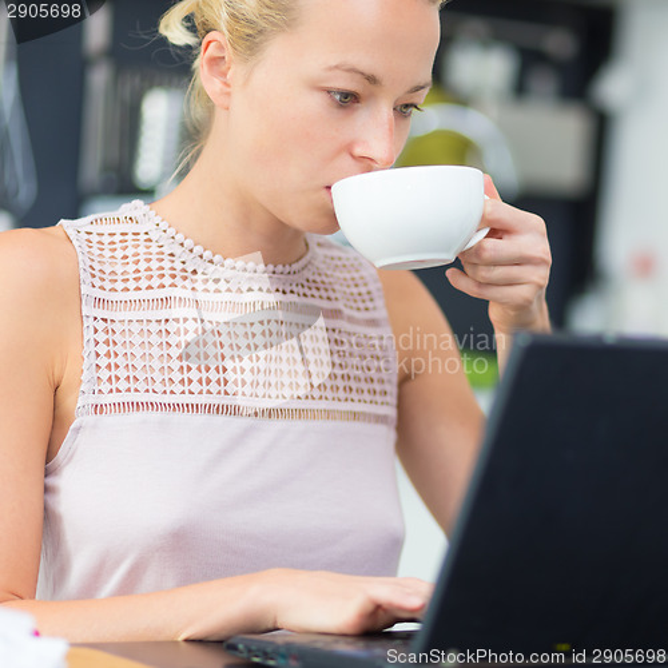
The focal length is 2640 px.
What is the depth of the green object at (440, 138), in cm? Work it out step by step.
Endpoints: (396, 163), (479, 162)
Physical size: about 14.3 cm
Size in pixels = sqrt((479 - 396)^2 + (163 - 162)^2) = 83 px
Depth = focal length * physical size / size in pixels = 2640 * 14.3 / 83 = 454.8 cm
